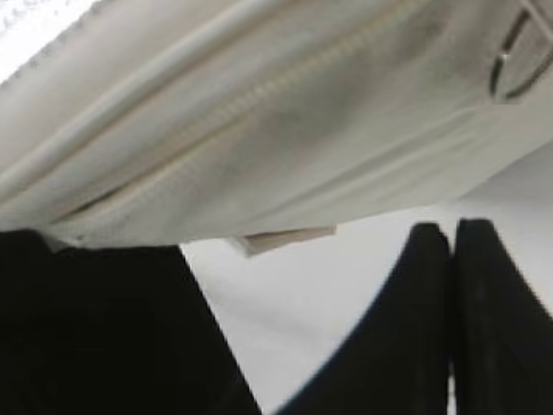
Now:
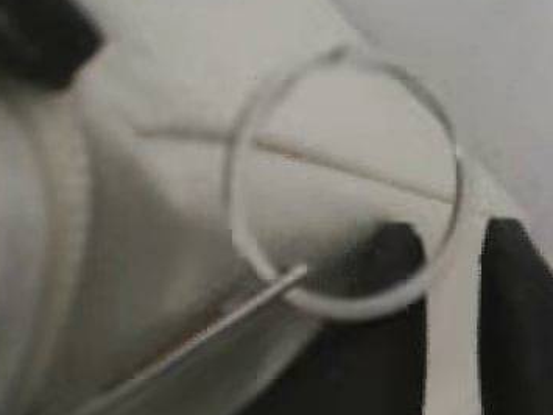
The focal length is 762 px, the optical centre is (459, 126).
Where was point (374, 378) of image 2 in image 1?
on the gripper
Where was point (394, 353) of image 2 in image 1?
on the gripper
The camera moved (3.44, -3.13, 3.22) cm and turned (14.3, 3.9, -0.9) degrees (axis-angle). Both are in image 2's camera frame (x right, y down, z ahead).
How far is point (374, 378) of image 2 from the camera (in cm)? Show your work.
Same point in image 1: it moves with the camera, so can't triangulate
Depth ~ 7.7 cm
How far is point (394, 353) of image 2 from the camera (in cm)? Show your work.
Same point in image 1: it moves with the camera, so can't triangulate
Depth ~ 8.2 cm
